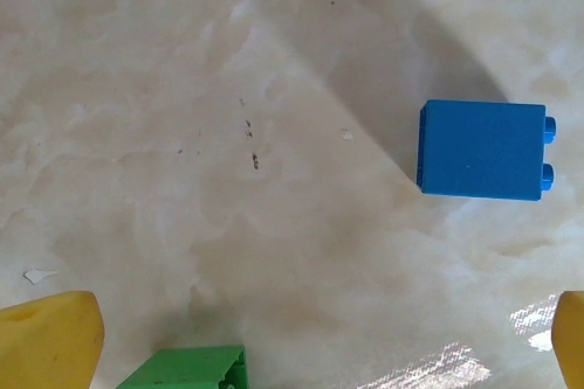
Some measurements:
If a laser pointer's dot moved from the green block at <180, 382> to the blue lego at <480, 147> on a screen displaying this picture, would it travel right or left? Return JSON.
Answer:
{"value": "right"}
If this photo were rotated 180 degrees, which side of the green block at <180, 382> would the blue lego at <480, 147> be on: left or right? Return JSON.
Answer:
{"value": "left"}
